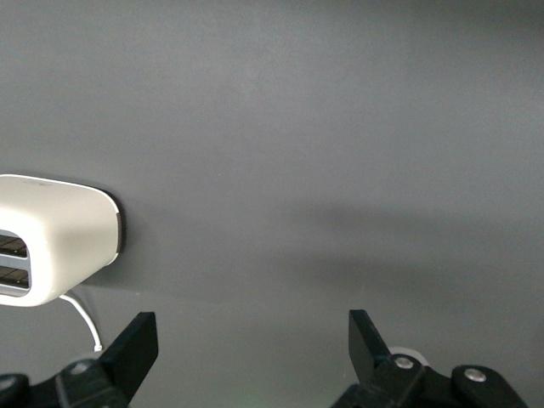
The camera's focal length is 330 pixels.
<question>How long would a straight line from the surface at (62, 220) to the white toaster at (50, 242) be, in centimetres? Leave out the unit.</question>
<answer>3.4</answer>
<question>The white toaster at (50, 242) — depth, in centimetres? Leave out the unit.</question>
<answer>39.2</answer>
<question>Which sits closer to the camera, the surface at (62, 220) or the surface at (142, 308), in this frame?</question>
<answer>surface at (62, 220)</answer>
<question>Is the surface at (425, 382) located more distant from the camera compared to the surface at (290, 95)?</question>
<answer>No</answer>
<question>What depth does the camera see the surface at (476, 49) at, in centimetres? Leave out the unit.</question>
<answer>42.8</answer>
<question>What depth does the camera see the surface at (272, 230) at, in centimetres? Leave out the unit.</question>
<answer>51.7</answer>
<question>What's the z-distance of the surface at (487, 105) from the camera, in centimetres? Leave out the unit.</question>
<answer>44.2</answer>
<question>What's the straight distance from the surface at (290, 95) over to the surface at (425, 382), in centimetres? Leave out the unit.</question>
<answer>42.3</answer>
